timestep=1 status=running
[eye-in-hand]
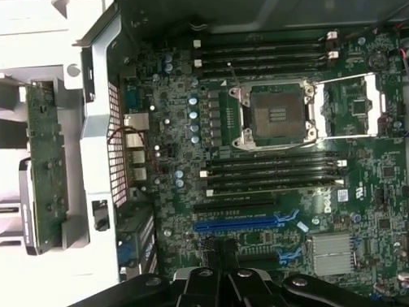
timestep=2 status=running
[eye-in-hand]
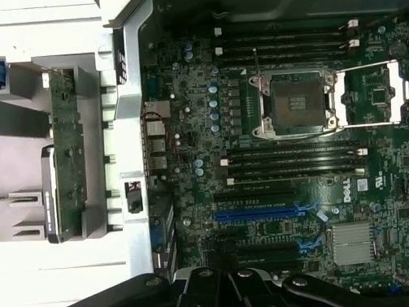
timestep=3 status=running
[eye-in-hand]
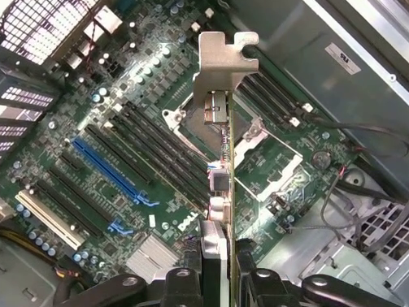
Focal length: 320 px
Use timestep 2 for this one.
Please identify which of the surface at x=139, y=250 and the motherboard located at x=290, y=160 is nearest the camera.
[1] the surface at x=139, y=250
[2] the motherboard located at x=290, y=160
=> 1
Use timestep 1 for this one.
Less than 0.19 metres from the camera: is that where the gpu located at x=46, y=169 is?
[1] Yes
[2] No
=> 2
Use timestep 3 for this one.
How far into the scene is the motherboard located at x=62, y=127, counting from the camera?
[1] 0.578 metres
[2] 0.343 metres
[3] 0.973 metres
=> 2
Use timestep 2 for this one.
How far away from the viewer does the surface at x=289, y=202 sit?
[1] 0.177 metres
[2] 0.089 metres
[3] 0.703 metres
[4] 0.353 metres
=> 4
